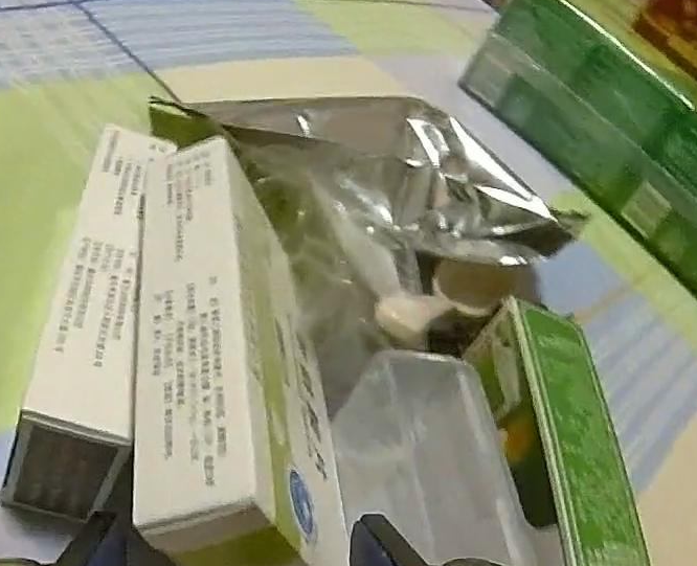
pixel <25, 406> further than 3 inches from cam Yes
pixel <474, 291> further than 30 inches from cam No
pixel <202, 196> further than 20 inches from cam No
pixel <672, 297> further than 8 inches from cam Yes
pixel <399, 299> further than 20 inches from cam No
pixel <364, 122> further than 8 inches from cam Yes
